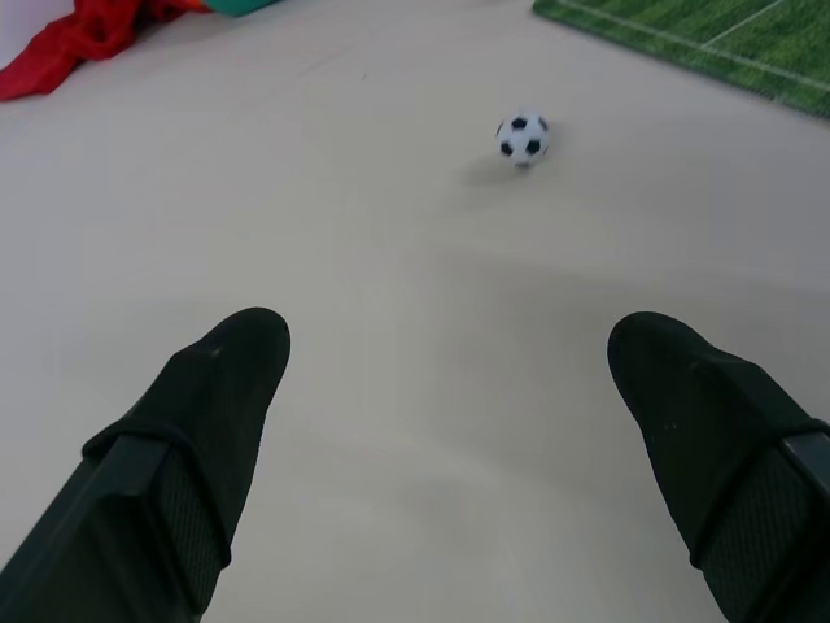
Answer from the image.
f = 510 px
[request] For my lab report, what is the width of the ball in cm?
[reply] approx. 2.5 cm
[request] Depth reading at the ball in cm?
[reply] approx. 23.1 cm
